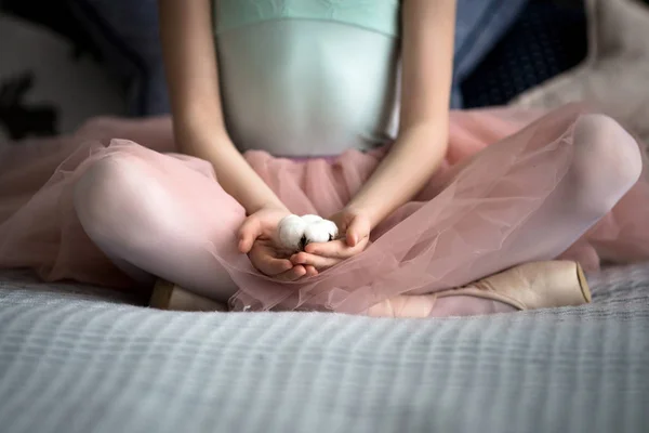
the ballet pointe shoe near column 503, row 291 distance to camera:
1.104m
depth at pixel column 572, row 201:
1.083m
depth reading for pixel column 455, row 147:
1.311m
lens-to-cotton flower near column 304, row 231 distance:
1.048m
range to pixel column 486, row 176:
1.123m
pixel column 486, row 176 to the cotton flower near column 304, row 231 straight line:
0.198m
